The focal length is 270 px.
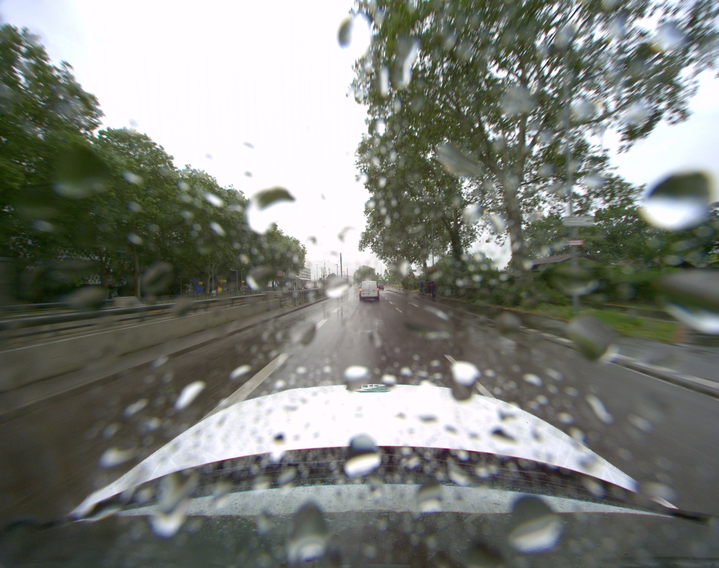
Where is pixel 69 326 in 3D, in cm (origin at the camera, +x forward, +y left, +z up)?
(448, 492, -73)

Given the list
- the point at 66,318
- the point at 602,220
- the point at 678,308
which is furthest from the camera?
the point at 602,220

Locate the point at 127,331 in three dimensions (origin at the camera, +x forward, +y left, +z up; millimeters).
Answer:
(5586, 4918, -1003)

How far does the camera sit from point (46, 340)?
4155 mm

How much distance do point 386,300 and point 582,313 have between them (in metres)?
14.9

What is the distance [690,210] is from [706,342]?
23.6 metres

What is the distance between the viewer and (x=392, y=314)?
39.0 feet

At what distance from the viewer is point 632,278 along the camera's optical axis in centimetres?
1360

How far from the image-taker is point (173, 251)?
38870 mm

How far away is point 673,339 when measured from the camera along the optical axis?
5.68 meters

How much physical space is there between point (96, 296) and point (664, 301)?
1978 centimetres

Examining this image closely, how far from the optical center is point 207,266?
4067cm

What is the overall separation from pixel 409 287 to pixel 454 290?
2329 cm

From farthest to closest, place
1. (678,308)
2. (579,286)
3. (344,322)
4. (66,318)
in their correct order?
(579,286) → (678,308) → (344,322) → (66,318)

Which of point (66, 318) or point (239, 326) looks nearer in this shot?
point (66, 318)

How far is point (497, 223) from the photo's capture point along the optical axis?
26758 millimetres

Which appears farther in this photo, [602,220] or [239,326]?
[602,220]

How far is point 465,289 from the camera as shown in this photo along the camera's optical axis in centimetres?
1917

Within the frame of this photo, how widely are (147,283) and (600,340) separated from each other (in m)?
61.5

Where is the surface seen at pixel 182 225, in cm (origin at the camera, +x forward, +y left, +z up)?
(3510, 2369, 727)

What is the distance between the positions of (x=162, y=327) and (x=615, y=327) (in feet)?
39.5

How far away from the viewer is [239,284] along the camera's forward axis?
5471 cm
